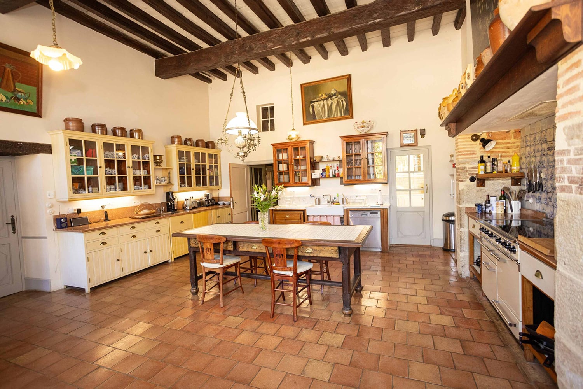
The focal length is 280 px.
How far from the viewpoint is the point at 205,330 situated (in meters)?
2.95

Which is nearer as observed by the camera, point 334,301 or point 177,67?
point 334,301

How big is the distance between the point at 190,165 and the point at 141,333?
4.39 meters

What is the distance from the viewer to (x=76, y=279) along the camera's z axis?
4.22 m

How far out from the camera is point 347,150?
624 cm

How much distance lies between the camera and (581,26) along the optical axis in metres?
1.17

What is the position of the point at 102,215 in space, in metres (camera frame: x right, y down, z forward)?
(-3.36, 0.37, 4.99)

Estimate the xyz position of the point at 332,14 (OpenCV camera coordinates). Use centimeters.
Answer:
(68, -299, 468)

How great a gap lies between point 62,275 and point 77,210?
1.02 m

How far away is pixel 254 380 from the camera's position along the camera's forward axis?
216cm

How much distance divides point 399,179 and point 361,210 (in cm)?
117

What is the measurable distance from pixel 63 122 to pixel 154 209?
2.03m

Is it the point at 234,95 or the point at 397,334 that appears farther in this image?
the point at 234,95

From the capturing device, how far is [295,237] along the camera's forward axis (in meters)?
3.31

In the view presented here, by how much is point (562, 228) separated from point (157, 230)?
5535 millimetres

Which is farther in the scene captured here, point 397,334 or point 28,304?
point 28,304

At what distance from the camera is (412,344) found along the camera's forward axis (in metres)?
2.54

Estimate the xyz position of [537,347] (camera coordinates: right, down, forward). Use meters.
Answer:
(1.80, 1.11, 2.05)

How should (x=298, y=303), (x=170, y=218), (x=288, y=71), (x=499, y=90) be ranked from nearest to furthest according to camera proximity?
(x=499, y=90) → (x=298, y=303) → (x=170, y=218) → (x=288, y=71)

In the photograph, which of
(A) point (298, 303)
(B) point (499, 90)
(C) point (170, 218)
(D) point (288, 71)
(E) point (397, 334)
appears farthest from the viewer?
(D) point (288, 71)

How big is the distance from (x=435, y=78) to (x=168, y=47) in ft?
18.2

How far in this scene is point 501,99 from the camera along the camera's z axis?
2.13 metres

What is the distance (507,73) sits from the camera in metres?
2.01
